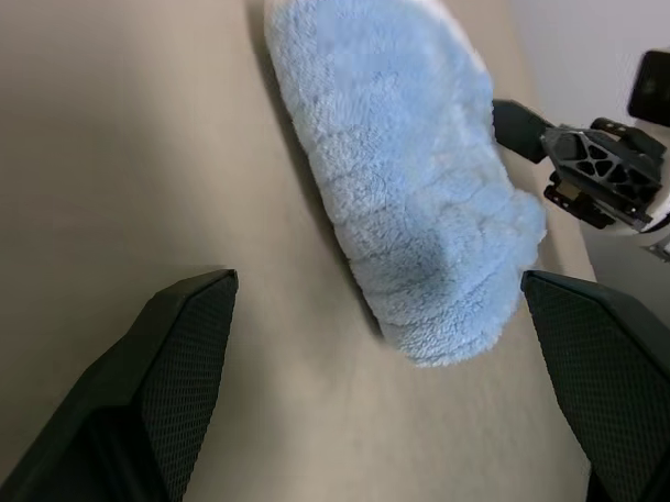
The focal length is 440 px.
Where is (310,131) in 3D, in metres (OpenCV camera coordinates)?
(-0.007, -0.034, 0.122)

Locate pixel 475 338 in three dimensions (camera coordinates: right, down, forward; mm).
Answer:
(45, 28, 140)

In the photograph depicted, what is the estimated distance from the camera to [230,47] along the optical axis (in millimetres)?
124

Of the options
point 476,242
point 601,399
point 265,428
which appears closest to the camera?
point 601,399

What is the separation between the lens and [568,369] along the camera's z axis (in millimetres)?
85

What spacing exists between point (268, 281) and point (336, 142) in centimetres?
4.3

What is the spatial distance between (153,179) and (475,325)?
0.104m

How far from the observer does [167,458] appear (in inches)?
2.61

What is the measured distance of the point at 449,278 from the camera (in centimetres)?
13.1

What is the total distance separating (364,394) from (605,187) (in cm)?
18.5

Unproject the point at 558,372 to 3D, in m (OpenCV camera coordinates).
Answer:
(0.046, 0.025, 0.089)

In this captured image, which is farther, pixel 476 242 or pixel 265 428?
pixel 476 242

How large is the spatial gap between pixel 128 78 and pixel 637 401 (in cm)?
11.4

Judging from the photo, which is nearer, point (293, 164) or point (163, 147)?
point (163, 147)

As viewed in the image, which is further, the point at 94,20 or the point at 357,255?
the point at 357,255

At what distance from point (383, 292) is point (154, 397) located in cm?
8.3

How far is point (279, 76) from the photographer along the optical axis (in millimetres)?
121

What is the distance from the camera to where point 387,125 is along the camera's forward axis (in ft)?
0.409

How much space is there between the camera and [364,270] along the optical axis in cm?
13.3

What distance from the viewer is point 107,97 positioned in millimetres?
90

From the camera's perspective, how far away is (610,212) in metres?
0.248

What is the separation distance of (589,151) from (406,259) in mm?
164

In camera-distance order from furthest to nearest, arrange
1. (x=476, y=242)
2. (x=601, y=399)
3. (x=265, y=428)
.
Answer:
(x=476, y=242) → (x=265, y=428) → (x=601, y=399)
